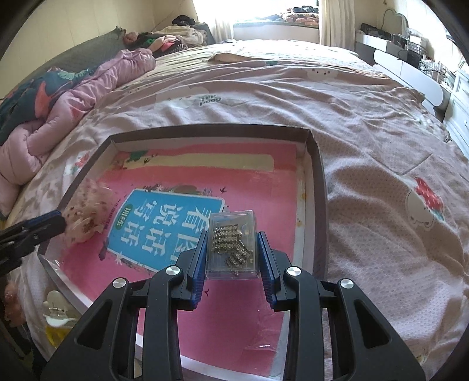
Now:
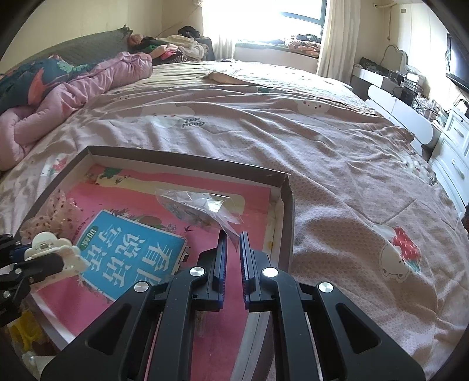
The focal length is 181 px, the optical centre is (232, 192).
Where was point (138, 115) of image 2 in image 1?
[153, 102]
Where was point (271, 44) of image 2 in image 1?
[269, 20]
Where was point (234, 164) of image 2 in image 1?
[257, 126]
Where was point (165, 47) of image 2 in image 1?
[162, 39]
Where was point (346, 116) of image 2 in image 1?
[355, 79]
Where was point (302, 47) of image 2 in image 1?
[300, 19]
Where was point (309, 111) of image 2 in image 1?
[319, 77]
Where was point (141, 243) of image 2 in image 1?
[178, 210]
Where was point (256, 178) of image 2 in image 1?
[281, 137]
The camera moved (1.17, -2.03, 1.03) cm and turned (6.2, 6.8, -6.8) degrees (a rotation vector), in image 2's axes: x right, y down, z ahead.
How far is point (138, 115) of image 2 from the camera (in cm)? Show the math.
In image 1: (153, 102)
Lens distortion: too large to triangulate
Depth ≈ 37.4 cm
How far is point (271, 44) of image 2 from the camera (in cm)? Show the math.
In image 1: (269, 20)
Lens distortion: too large to triangulate
Depth ≈ 187.8 cm
